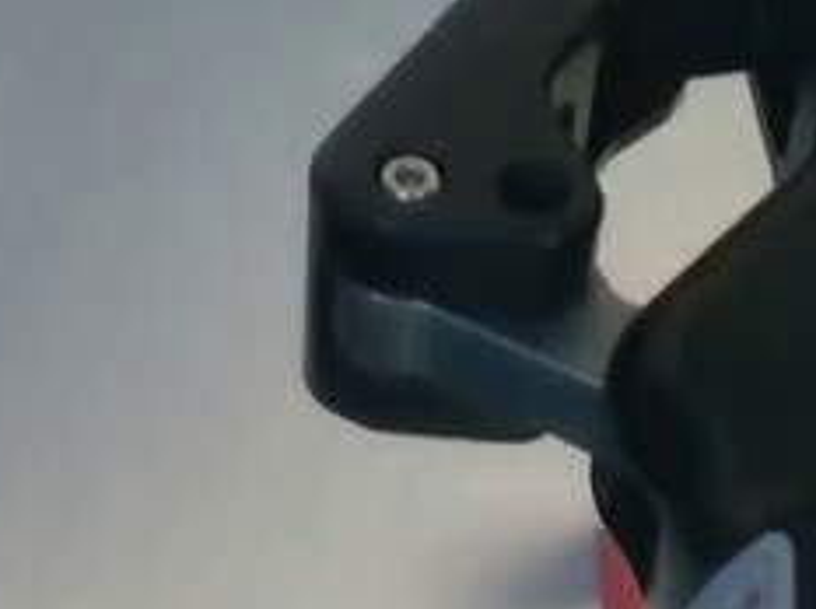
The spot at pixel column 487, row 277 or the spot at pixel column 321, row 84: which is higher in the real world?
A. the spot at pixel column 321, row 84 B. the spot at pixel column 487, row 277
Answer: B
